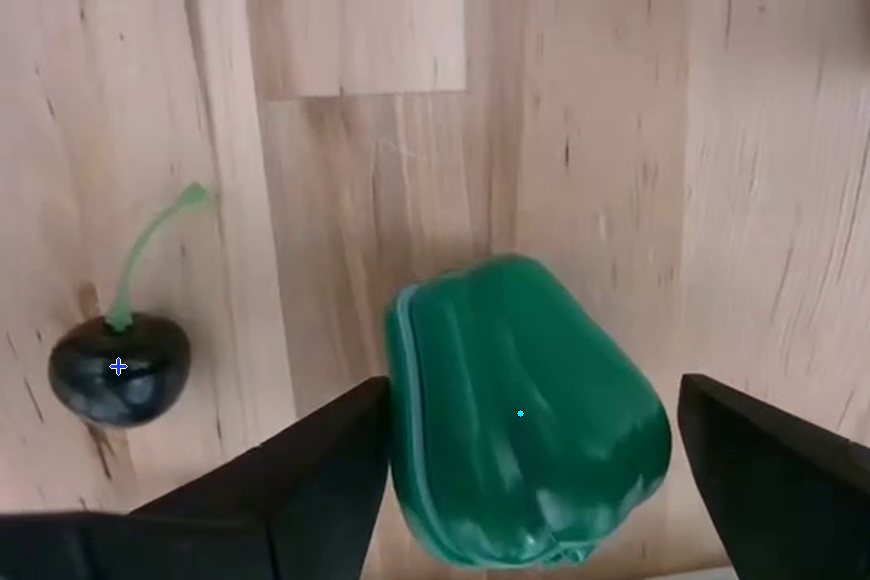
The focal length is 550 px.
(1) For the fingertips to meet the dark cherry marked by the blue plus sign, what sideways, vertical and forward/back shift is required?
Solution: left by 85 millimeters, then up by 6 millimeters, then forward by 2 millimeters
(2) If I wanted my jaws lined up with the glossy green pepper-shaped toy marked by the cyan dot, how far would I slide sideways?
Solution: left by 6 millimeters
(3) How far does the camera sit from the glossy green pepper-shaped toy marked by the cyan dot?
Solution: around 90 millimeters
